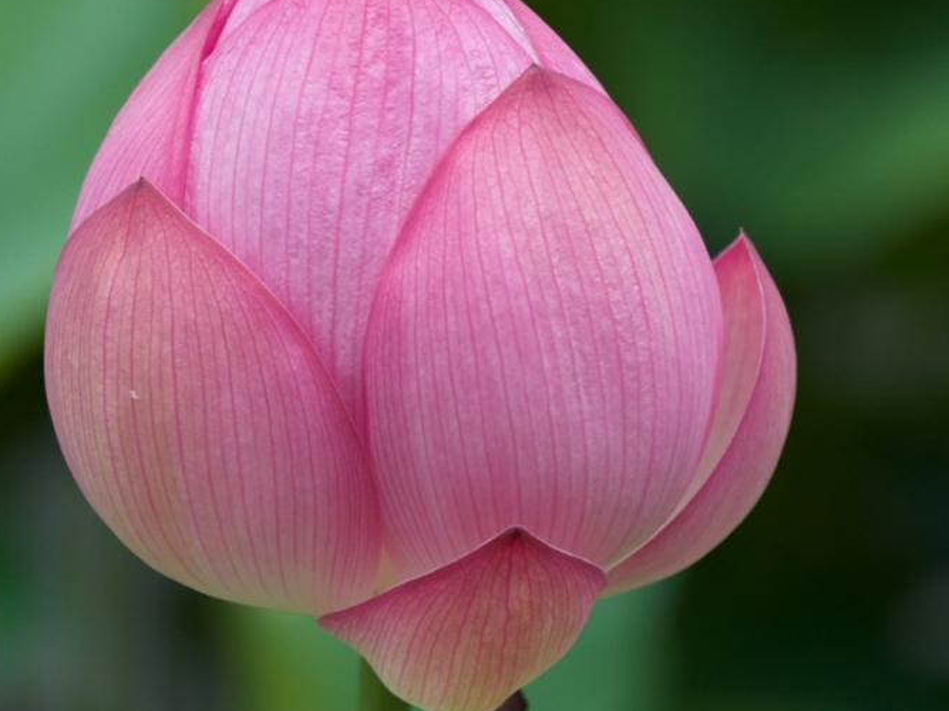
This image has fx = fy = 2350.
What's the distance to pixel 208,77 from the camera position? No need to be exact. 13 in
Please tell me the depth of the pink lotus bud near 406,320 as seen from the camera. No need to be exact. 12 in
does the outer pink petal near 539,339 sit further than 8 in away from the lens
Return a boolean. true
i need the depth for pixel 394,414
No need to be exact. 12 in
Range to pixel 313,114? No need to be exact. 12 in
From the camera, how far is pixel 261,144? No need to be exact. 12 in
